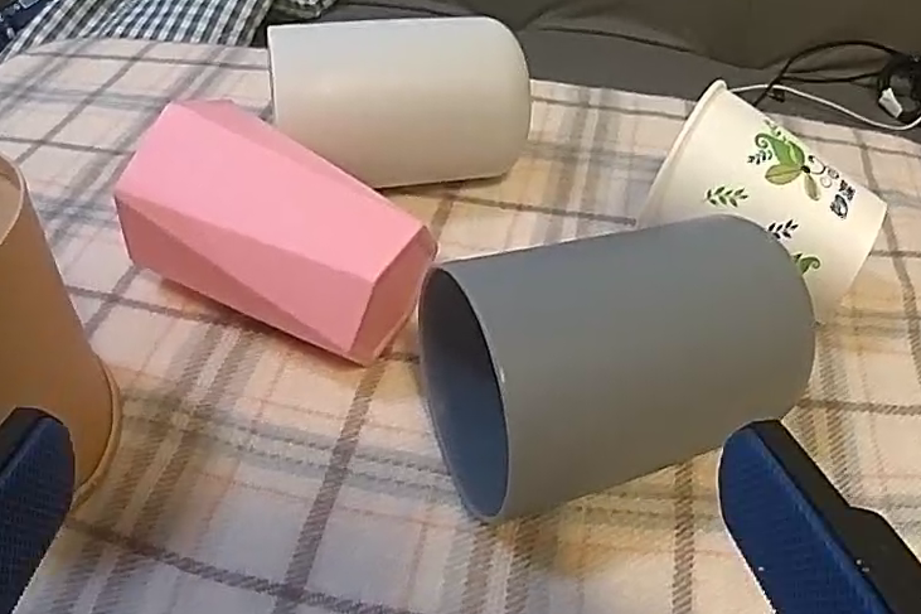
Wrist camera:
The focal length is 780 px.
[request] Checking: how far is the pink faceted cup at (276, 243) from my camera right now in meters? Number only.
[reply] 0.233
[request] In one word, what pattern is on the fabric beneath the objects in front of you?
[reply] Plaid
[request] From this photo, how wide is the white cup at (402, 98) in meters? Number only.
[reply] 0.066
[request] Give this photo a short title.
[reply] Assorted cups on plaid cloth
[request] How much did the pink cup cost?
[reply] I can't tell the pink cup's price from a photo.
